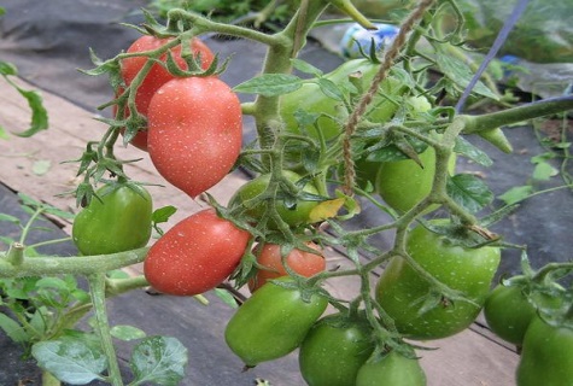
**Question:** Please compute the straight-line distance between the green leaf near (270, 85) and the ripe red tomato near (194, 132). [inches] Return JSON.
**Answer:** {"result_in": 1.9}

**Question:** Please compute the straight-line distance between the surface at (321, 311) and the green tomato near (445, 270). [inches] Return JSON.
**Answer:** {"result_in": 3.4}

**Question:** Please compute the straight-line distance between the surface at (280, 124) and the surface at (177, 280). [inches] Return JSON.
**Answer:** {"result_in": 4.4}

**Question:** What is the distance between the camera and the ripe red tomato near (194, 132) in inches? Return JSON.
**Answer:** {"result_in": 25.0}

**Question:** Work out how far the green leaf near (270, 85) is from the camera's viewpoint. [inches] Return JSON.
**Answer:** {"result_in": 25.5}

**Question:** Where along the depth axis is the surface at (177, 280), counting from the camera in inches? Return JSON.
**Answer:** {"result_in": 27.2}

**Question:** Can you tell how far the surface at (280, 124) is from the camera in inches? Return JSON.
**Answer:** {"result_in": 28.2}

